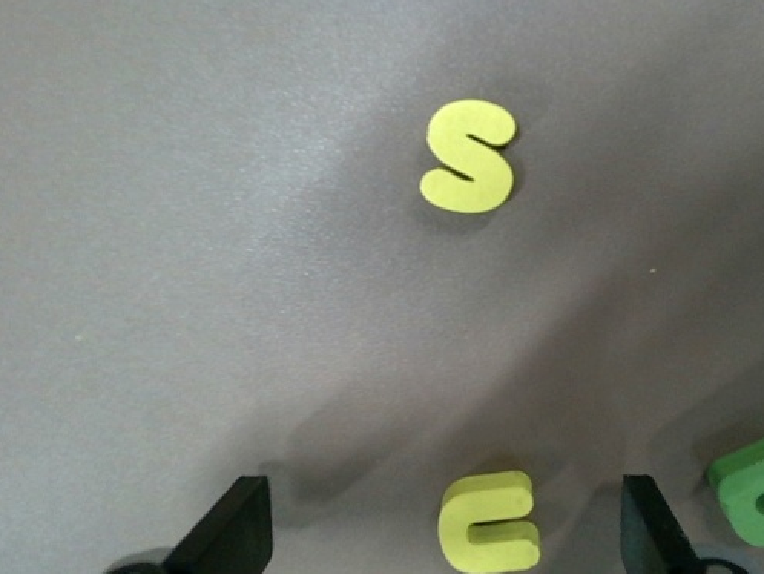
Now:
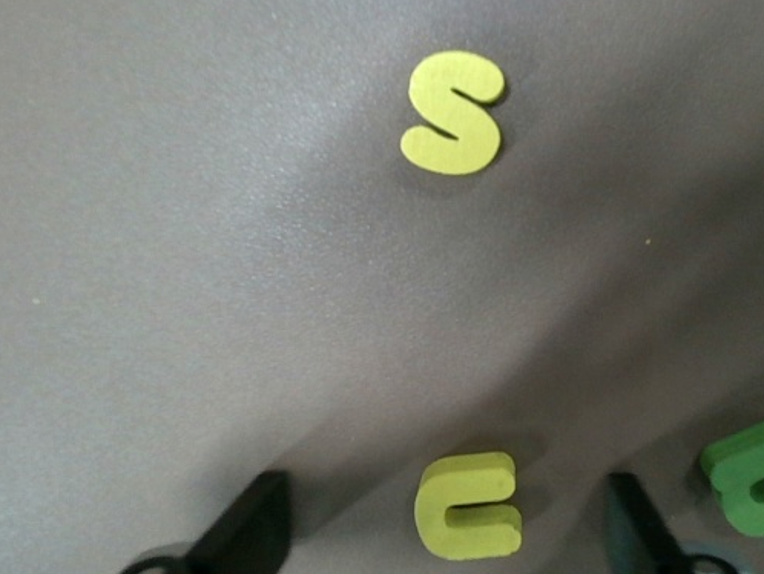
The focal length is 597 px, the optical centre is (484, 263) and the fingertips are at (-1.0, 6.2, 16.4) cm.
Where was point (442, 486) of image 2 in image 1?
[464, 505]
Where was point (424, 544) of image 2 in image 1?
[447, 559]
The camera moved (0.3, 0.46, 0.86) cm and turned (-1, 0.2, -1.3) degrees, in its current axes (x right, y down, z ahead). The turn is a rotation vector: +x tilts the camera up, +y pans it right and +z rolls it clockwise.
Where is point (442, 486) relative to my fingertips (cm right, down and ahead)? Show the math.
Match in image 1: (464, 505)
Lens distortion: small
Without the rotation = (464, 505) rotated by (1, -0.2, 1.3) degrees = (457, 492)
Parallax in x = 457 − 442 = 15 px
Pixels from centre = 457 − 484 = -27 px
Depth = (focal length × move right − pixels from centre × move ahead) ÷ parallax = (597 × 0.3 − (-27) × 0.86) ÷ 15 = (179.1 − (-23.22)) ÷ 15 = 202.32 ÷ 15 = 13.5 cm
Right of the camera = (x − centre x) × depth ÷ focal length = (442 − 484) × 13.5 ÷ 597 = -0.9 cm
Down from the camera = (y − centre y) × depth ÷ focal length = (486 − 263) × 13.5 ÷ 597 = 5.0 cm
Offset = (right, down, depth) − fingertips = (-0.9, 5.0, 13.5) − (-1.0, 6.2, 16.4) = (0.1, -1.2, -2.9) cm
If I closed now, would that point be between the fingertips? maybe
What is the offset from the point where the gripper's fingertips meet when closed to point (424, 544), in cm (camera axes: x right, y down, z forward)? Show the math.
Match in image 1: (447, 559)
Lens distortion: small
Without the rotation = (447, 559) rotated by (1, -0.2, 1.3) degrees = (439, 545)
Parallax in x = 439 − 424 = 15 px
Pixels from centre = 439 − 484 = -45 px
Depth = (focal length × move right − pixels from centre × move ahead) ÷ parallax = (597 × 0.3 − (-45) × 0.86) ÷ 15 = (179.1 − (-38.7)) ÷ 15 = 217.8 ÷ 15 = 14.5 cm
Right of the camera = (x − centre x) × depth ÷ focal length = (424 − 484) × 14.5 ÷ 597 = -1.5 cm
Down from the camera = (y − centre y) × depth ÷ focal length = (544 − 263) × 14.5 ÷ 597 = 6.8 cm
Offset = (right, down, depth) − fingertips = (-1.5, 6.8, 14.5) − (-1.0, 6.2, 16.4) = (-0.5, 0.6, -1.9) cm
If I closed now, would that point be between the fingertips? yes
